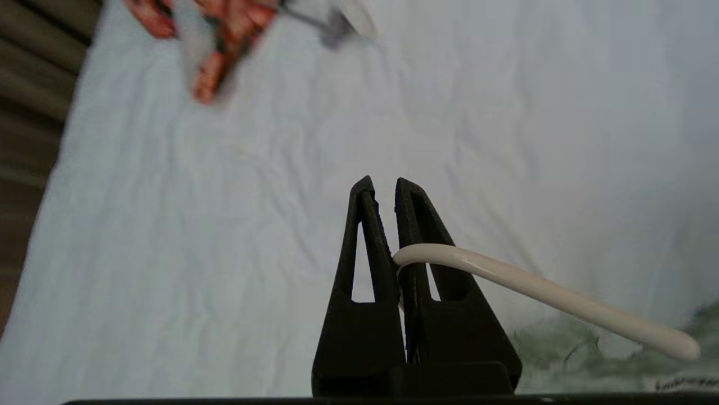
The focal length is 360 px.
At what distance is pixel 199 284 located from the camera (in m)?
0.491

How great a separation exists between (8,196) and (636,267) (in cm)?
160.8

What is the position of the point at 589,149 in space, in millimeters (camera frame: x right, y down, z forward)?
(216, -52, 338)

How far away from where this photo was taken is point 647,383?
0.824 ft

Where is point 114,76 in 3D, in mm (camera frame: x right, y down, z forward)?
(-473, -246, 686)

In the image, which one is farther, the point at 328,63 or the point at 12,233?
the point at 12,233

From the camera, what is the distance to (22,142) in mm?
1167

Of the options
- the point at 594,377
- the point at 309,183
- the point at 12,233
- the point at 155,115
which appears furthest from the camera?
the point at 12,233

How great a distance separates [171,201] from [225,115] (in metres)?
0.155

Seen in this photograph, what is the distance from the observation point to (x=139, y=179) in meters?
0.593

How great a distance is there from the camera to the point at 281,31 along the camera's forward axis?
53.6 centimetres

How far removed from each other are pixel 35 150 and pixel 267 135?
118.8 centimetres

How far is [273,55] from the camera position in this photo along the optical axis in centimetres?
53.2

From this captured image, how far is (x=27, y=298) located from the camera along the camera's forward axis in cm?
65.0

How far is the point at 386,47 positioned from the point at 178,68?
0.375 metres

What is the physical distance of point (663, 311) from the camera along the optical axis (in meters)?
0.281

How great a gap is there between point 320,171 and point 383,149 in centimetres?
8.5

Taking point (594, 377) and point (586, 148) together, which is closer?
point (594, 377)

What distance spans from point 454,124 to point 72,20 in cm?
138.5

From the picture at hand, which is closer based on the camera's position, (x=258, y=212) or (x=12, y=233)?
(x=258, y=212)

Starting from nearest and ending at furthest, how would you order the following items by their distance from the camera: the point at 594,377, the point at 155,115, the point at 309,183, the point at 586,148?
the point at 594,377 < the point at 586,148 < the point at 309,183 < the point at 155,115

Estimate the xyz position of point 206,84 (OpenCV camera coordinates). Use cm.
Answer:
(-22.9, -17.8, 53.2)

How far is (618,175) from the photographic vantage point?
32.3cm
